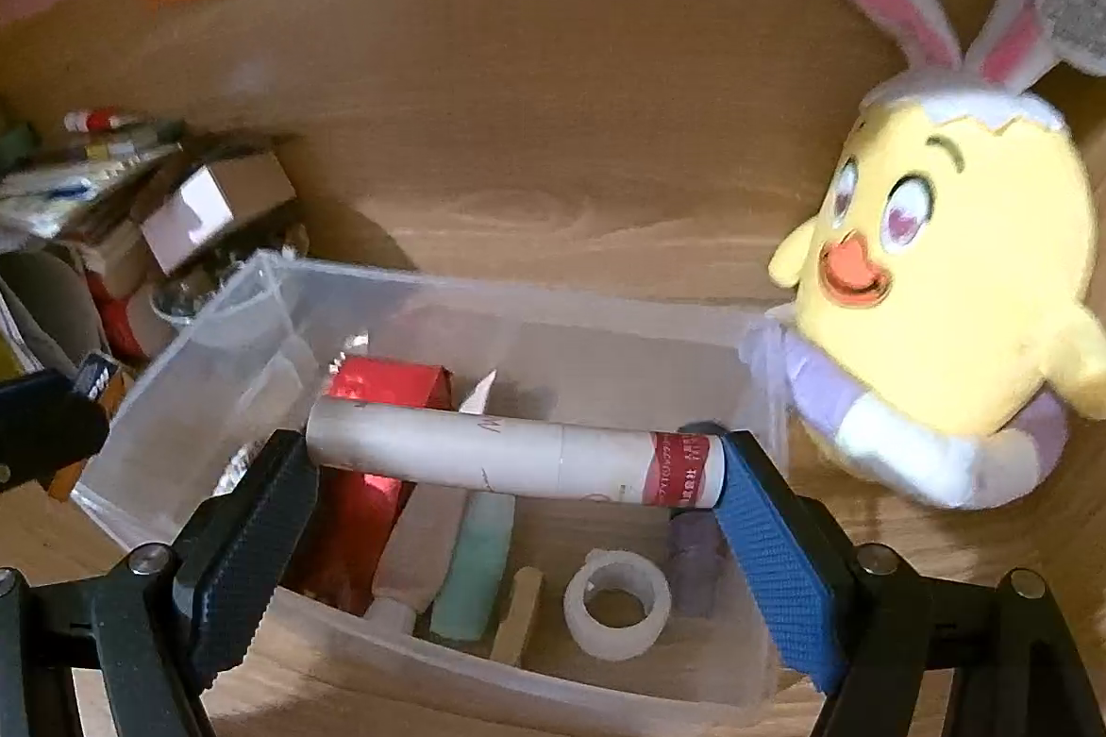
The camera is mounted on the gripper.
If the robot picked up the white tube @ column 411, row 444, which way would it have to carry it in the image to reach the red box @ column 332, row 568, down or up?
down
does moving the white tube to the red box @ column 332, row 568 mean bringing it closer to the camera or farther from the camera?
farther
